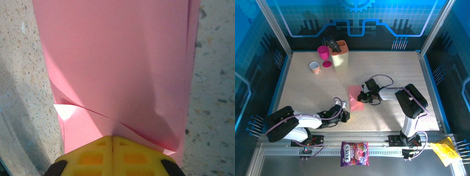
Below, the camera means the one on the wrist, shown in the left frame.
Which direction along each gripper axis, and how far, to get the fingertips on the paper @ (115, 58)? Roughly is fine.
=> 0 cm right, 5 cm up and 1 cm forward
